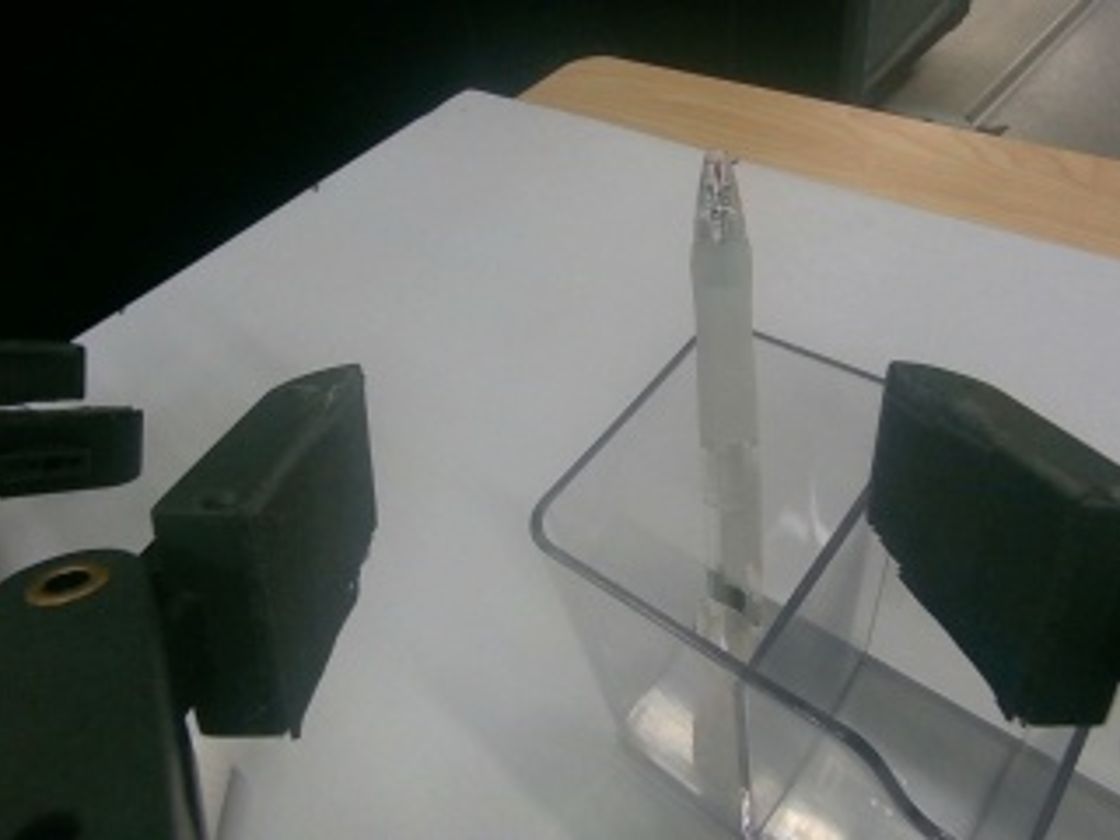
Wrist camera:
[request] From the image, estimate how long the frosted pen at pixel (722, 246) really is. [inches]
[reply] 3.6 in
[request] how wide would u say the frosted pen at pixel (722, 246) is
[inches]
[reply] 0.4 in
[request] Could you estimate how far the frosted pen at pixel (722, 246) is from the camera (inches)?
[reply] 5.5 in
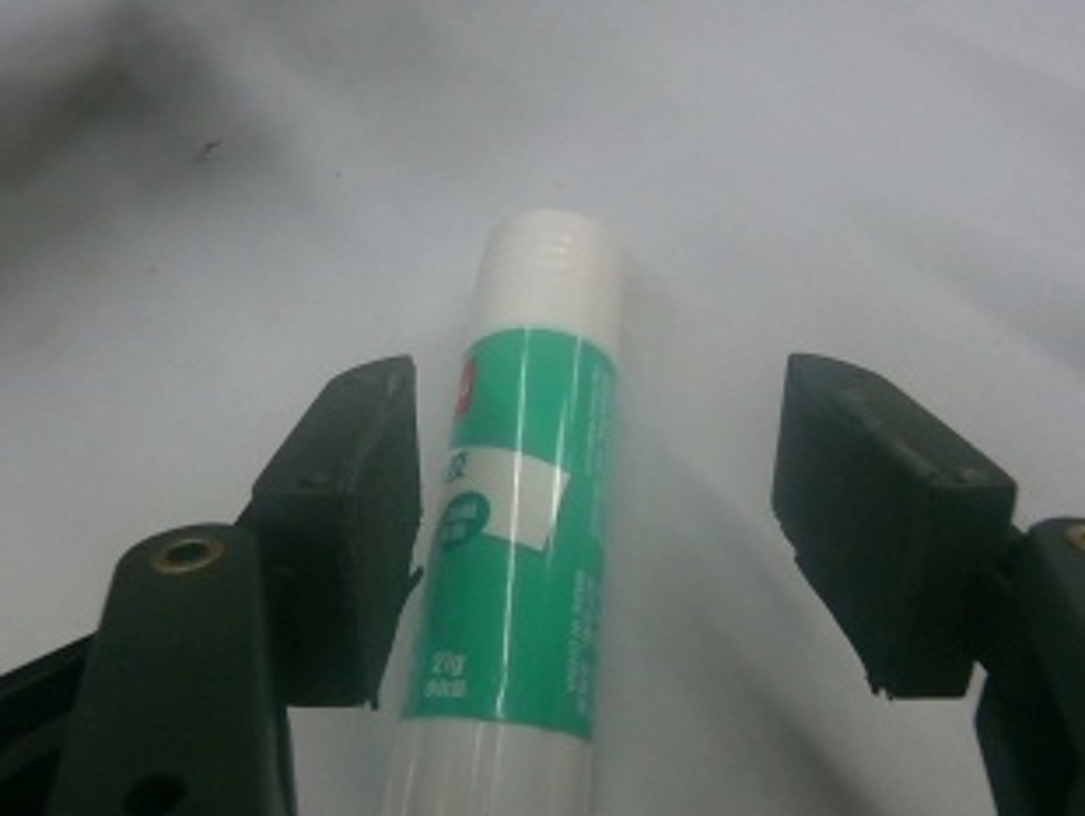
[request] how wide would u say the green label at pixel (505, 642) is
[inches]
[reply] 0.9 in
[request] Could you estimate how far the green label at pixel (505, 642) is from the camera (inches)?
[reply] 3.7 in
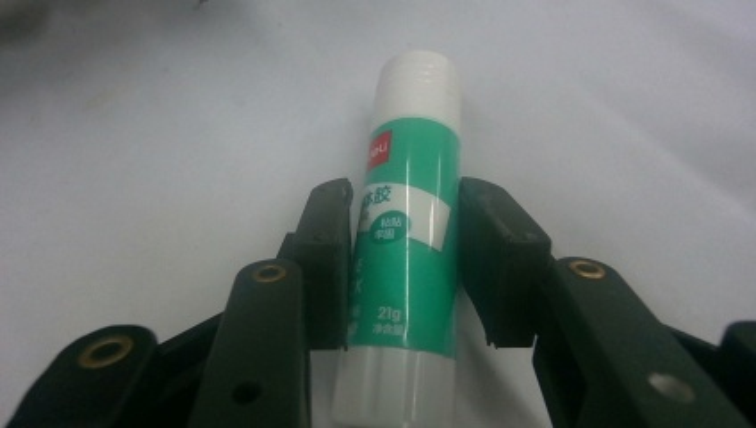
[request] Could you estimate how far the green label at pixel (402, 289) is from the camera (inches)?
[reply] 2.9 in
